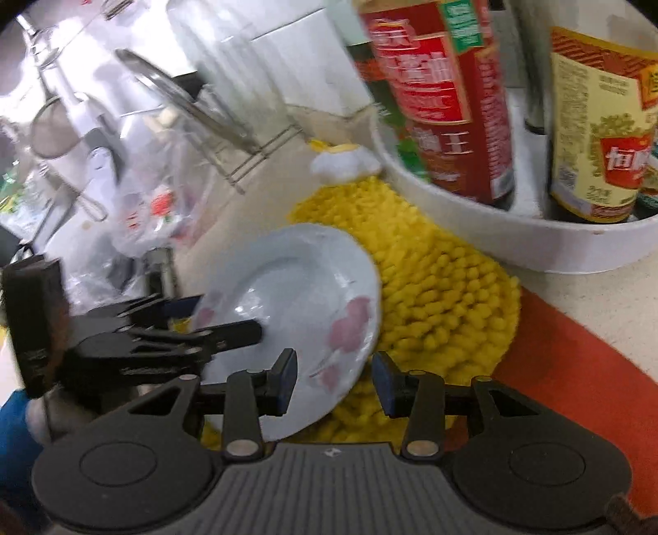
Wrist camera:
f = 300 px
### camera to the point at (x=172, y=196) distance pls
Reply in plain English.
Relative to the camera, the point at (x=172, y=196) sits at a depth of 0.366 metres.

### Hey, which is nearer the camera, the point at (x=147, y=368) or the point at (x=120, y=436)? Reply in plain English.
Comparing the point at (x=147, y=368) with the point at (x=120, y=436), the nearer to the camera is the point at (x=120, y=436).

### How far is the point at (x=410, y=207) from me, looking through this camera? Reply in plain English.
The distance from the camera to the point at (x=410, y=207) is 0.212 metres.

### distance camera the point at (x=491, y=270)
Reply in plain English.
The distance from the camera to the point at (x=491, y=270) is 0.164 metres.

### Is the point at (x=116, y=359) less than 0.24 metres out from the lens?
yep

